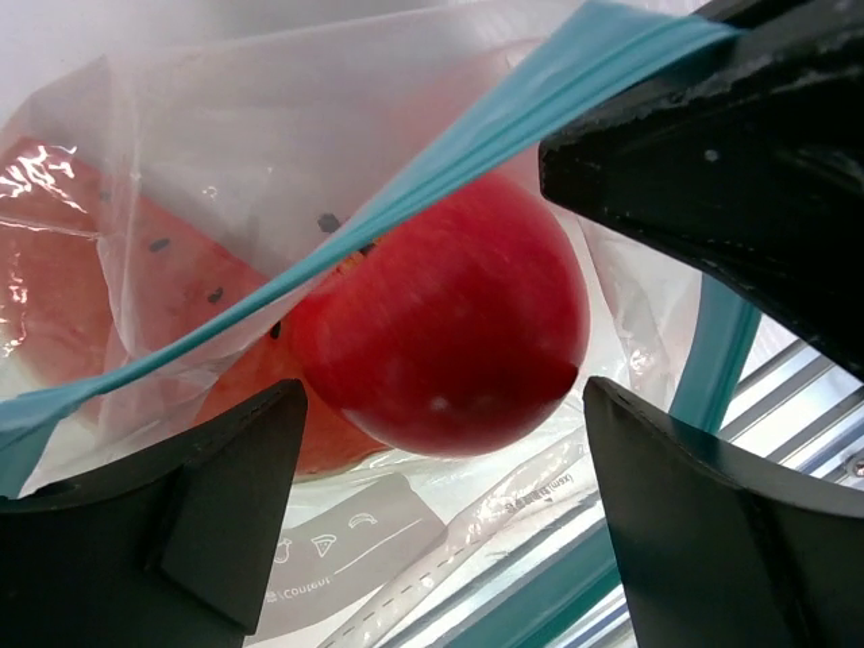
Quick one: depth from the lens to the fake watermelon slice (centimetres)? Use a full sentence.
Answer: Measured from the camera, the fake watermelon slice is 17 cm away.
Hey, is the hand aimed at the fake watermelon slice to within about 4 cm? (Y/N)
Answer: N
